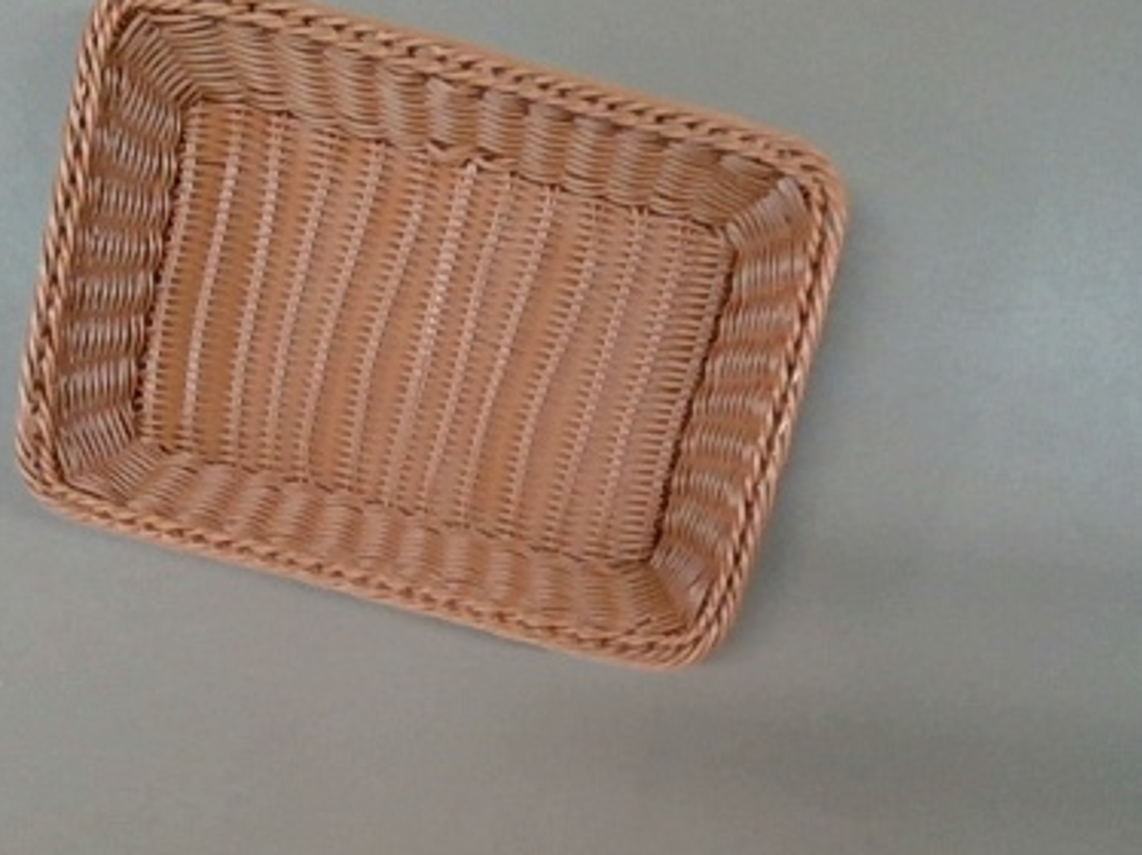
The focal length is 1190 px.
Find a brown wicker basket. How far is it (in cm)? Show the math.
Pixel: (416, 319)
Opposite edges: (50, 222), (793, 423)
Size in pixels = √((793 − 50)² + (423 − 222)²) = 770 px
True size ≈ 34.2 cm
Distance from the camera = focal length × true size / size in pixels = 1190 × 34.2 / 770 = 52.9 cm
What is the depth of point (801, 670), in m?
0.617
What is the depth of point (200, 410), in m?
0.598
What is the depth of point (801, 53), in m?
0.560
